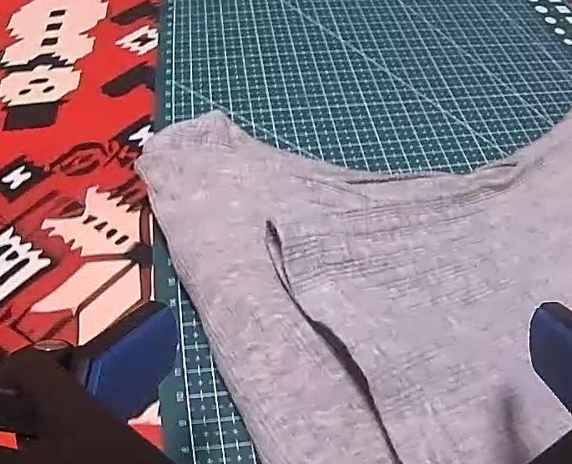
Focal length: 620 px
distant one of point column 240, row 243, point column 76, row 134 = Point column 76, row 134
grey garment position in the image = column 442, row 244
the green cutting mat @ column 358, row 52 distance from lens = 35.5 centimeters
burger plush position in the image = Not found
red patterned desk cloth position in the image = column 24, row 168
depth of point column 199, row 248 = 24.2 centimeters
